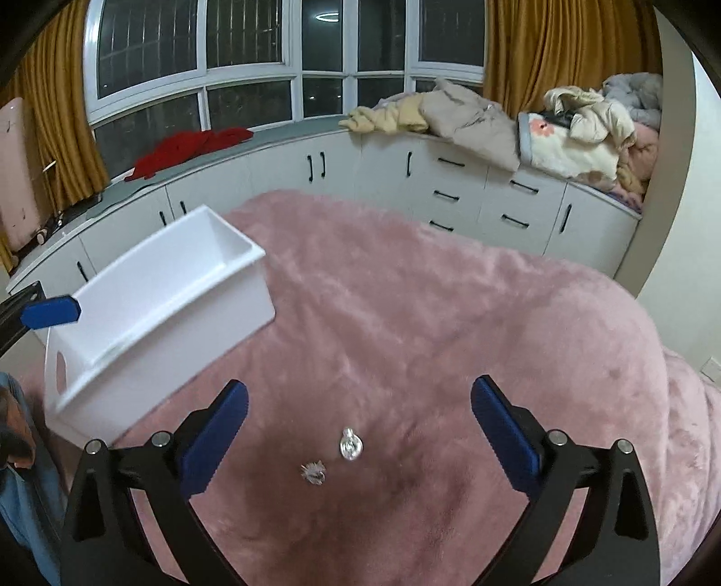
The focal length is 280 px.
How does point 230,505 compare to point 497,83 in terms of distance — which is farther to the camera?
point 497,83

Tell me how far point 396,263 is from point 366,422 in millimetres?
200

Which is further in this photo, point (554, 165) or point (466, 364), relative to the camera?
point (554, 165)

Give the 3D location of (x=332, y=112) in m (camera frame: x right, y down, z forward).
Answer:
(-0.223, -1.446, 1.793)

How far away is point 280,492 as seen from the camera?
17.6 cm

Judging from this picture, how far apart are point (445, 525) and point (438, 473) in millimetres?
45

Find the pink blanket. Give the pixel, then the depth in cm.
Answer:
[451, 338], 26.8 cm

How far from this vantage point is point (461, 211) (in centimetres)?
121.7

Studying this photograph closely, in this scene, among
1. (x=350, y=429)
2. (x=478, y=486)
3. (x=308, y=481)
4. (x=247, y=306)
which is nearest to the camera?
(x=478, y=486)

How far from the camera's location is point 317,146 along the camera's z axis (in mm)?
1129

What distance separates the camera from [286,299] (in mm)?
318

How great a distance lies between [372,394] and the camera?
0.242 meters

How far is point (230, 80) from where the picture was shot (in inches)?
41.98

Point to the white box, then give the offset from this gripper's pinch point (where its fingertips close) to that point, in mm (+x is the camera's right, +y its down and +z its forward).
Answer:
[149,307], offset (-302, -25, 180)

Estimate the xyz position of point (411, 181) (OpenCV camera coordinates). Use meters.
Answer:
(0.255, -0.591, 1.294)

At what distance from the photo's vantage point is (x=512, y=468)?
0.065m

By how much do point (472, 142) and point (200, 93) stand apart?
1408 millimetres

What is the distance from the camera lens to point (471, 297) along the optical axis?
301 mm

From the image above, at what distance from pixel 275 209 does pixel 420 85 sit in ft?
5.617
